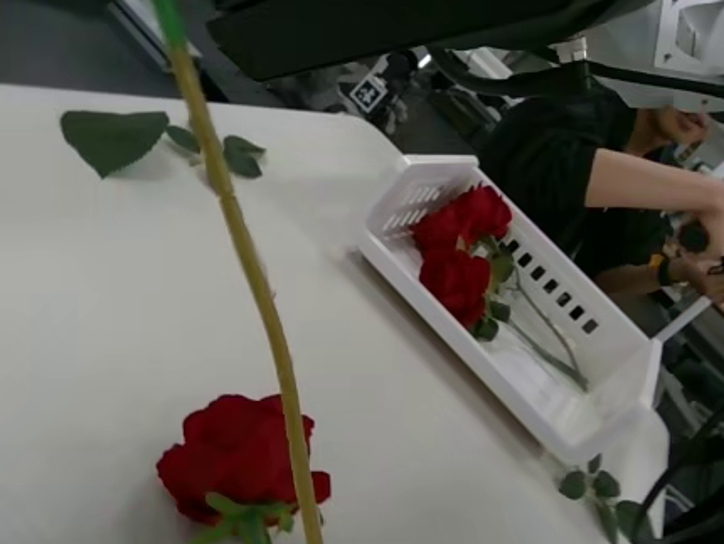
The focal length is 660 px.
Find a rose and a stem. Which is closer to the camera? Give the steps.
Rose: pixel (462, 283), depth ≈ 72.2 cm
Stem: pixel (253, 534), depth ≈ 35.9 cm
Comparison: 35.9 < 72.2
Closer to the camera: stem
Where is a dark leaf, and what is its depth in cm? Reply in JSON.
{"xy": [108, 145], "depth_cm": 56.5}
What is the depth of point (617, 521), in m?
0.699
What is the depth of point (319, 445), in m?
0.488
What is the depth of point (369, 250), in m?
0.718
